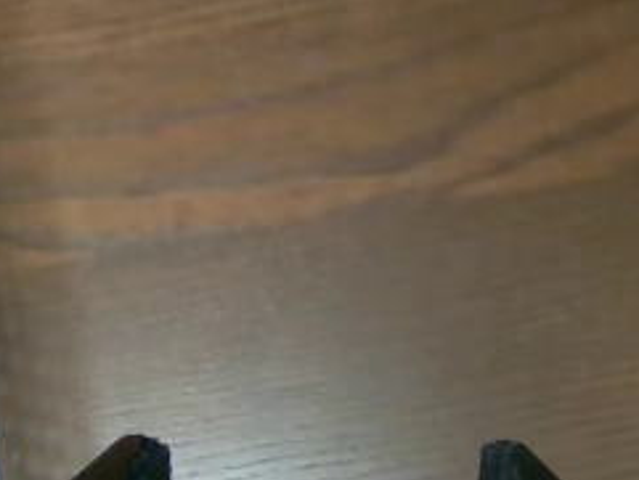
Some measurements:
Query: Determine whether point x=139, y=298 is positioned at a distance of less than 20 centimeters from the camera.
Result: No
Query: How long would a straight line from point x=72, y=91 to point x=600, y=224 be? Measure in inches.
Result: 8.2 inches
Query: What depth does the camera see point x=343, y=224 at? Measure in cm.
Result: 32.9 centimeters
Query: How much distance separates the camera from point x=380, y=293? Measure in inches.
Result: 13.0 inches
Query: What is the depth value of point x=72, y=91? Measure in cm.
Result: 33.4 centimeters
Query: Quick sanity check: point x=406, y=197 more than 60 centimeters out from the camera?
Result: No
